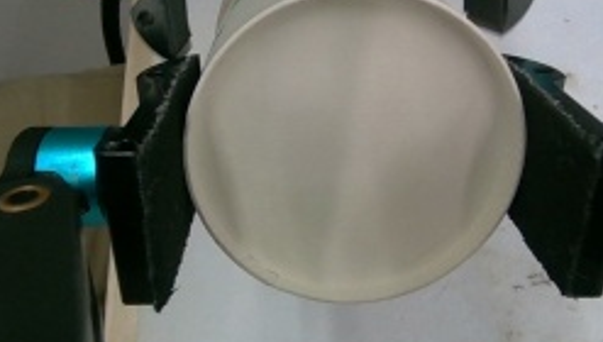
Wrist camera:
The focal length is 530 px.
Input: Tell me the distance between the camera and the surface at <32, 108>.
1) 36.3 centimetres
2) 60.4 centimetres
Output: 1)
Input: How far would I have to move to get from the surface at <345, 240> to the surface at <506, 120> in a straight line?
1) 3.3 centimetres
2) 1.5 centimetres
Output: 1)
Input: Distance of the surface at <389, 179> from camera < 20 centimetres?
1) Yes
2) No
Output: 1)
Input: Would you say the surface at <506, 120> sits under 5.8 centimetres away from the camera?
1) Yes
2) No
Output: 2)
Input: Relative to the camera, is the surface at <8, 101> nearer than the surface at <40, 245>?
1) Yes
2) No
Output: 2)
